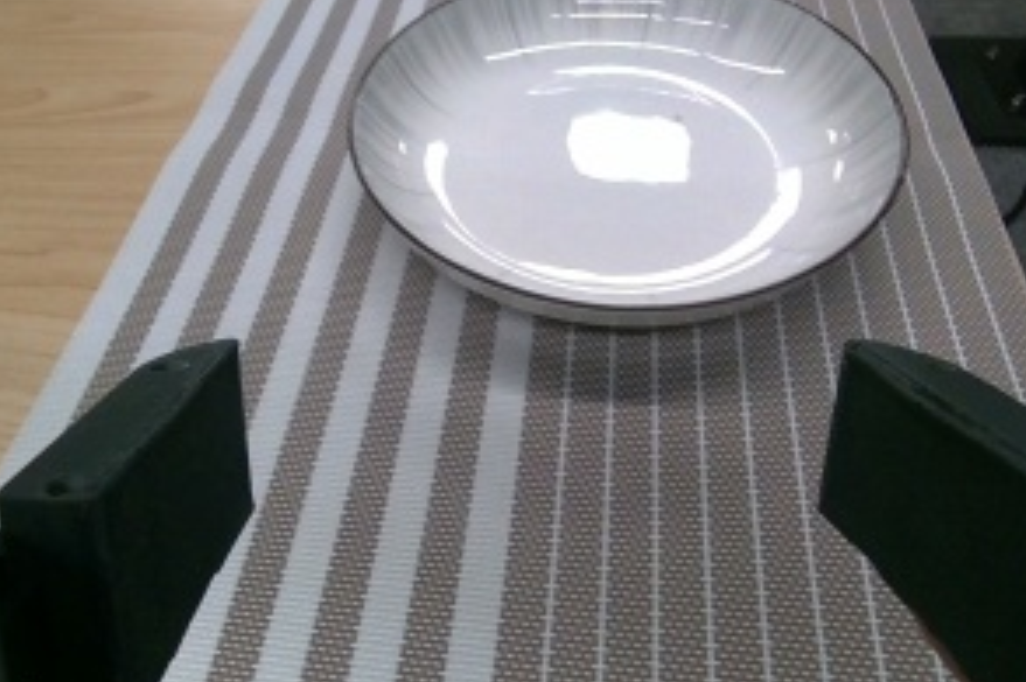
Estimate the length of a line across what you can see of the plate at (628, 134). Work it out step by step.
True span: about 17.5 cm
Opposite edges: (355, 145), (905, 145)
Apparent span = 905 - 355 = 550 px
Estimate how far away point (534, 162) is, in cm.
27.9
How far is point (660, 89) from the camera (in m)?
0.30
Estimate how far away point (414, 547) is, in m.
0.20
